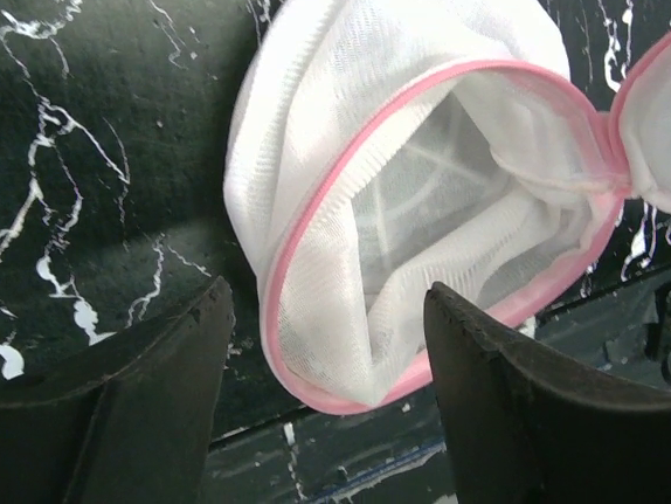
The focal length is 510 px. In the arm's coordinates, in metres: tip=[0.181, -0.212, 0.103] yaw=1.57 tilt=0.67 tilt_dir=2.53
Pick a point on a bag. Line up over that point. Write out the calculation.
Bag: at (430, 165)
Spot straight below the gripper: (302, 264)
Offset right in the picture ≈ 0.095 m
Offset up in the picture ≈ 0.011 m
Picture right, in the arm's axes = (cos(yaw), sin(yaw)) = (cos(1.57), sin(1.57)) = (0.001, 1.000)
Picture up, in the arm's axes = (-sin(yaw), cos(yaw)) = (-1.000, 0.001)
Move = offset right × picture right + offset up × picture up = 0.095 × (0.001, 1.000) + 0.011 × (-1.000, 0.001) = (-0.011, 0.095) m
Target = tip + move = (0.181, -0.212) + (-0.011, 0.095) = (0.170, -0.117) m
Distance to move = √((-0.011)² + 0.095²) = 0.096 m
Already lined up (within 0.02 m)? 0.096 ≥ 0.02, so no
